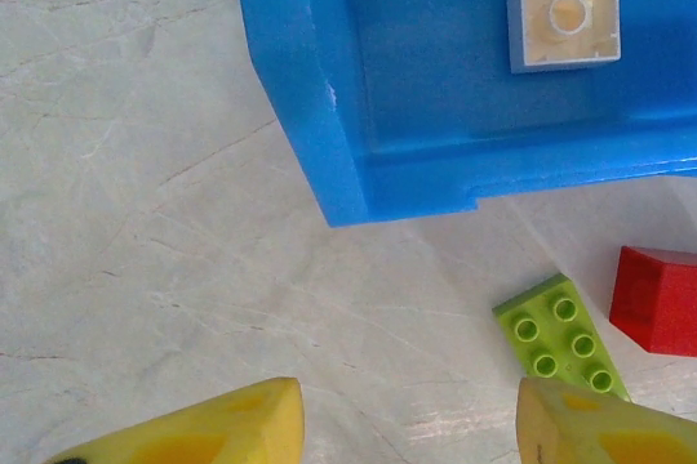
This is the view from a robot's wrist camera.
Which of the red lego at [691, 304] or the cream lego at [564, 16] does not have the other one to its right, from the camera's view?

the red lego

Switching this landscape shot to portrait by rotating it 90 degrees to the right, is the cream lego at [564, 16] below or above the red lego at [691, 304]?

above

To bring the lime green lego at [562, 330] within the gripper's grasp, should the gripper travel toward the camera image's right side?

yes

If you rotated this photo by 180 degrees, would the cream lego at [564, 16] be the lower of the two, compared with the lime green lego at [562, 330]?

yes

